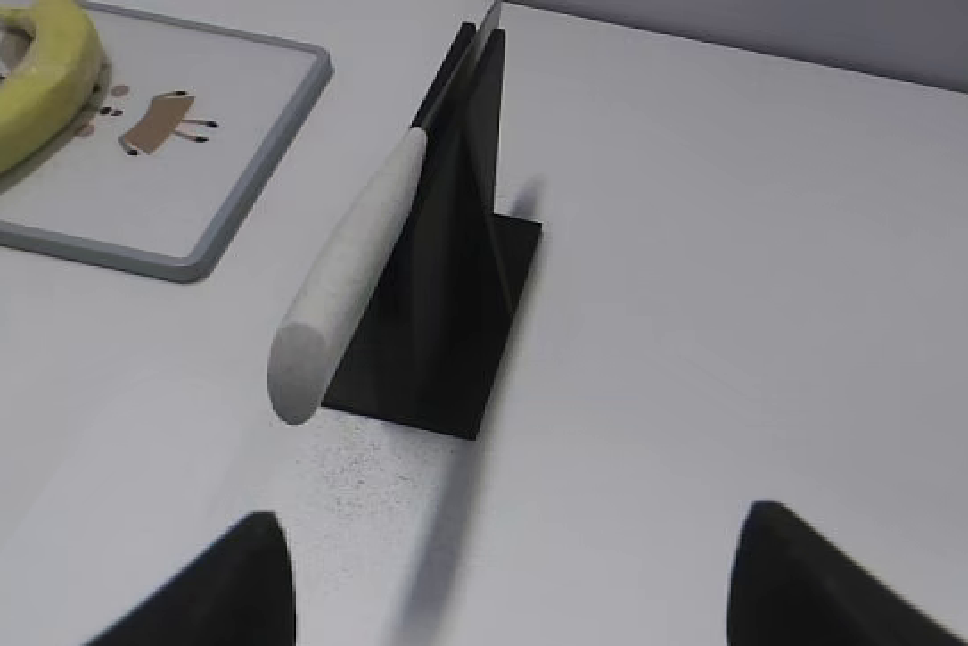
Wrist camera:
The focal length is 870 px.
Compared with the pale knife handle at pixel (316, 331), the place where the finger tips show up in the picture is lower.
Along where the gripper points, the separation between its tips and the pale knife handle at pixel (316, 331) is 5.4 in.
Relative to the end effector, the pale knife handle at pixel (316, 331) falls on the left.
